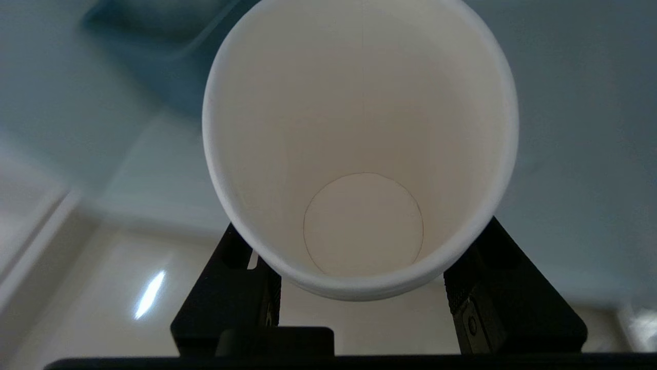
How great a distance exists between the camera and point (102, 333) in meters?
0.24

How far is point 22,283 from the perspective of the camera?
0.25 metres

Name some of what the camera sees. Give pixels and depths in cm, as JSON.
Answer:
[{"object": "cup", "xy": [361, 153], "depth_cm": 15.3}]

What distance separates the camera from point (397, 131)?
0.451 ft

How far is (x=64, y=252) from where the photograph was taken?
10.18 inches

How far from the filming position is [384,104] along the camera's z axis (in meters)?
0.13

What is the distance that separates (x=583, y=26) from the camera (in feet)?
0.74

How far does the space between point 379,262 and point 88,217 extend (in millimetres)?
253

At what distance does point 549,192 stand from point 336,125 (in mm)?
127

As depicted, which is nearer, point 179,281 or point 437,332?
point 437,332

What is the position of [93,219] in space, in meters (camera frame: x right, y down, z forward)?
(-0.193, 0.029, 0.276)

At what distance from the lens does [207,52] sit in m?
0.18

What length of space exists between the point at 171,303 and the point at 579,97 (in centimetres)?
30.6

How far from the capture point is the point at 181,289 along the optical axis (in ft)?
0.81

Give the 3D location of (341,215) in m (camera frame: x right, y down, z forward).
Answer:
(0.006, 0.015, 0.157)

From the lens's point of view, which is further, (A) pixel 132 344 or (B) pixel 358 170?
(A) pixel 132 344

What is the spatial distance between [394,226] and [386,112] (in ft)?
0.17

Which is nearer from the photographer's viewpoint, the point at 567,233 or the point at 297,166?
the point at 297,166
